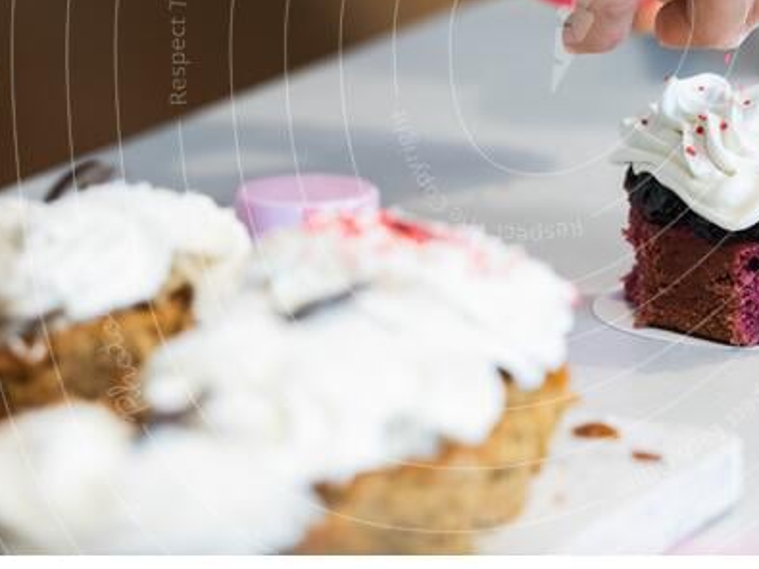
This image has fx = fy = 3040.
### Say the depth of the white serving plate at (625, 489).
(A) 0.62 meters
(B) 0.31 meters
A

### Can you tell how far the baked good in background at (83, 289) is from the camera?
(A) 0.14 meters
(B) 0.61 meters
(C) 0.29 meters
B

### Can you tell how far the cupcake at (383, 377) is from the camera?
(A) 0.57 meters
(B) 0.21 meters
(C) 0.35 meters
A

